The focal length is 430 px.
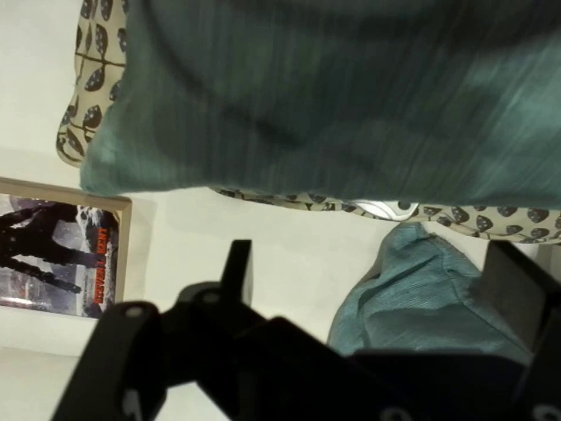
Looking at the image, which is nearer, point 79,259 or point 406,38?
point 406,38

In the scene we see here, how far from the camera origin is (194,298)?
0.377 feet

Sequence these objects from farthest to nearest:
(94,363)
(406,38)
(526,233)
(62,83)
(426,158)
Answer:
(62,83) → (526,233) → (426,158) → (406,38) → (94,363)

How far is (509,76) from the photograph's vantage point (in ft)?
0.408

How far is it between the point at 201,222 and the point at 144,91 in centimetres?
25.0

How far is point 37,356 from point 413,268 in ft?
1.233

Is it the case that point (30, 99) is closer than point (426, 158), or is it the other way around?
point (426, 158)

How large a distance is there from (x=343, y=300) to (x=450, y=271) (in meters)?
0.099

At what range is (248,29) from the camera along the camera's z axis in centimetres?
12.4

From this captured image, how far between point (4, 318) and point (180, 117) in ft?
1.265

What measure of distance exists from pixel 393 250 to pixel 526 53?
27.4 centimetres

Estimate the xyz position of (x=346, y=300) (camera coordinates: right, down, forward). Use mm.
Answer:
(61, 84, 398)

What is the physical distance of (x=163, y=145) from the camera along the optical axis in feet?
0.496

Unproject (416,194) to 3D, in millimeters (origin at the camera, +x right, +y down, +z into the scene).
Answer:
(54, -6, 169)

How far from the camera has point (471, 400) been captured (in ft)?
0.270

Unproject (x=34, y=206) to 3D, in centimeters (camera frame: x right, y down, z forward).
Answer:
(-20.0, -0.3, 35.1)

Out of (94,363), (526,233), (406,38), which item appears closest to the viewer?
(94,363)

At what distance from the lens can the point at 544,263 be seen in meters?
0.385

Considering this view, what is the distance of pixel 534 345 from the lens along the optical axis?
12.6cm

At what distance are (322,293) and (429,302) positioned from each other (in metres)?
0.097

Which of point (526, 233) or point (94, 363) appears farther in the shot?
point (526, 233)

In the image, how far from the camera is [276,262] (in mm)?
398

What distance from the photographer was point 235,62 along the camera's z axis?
0.130 m
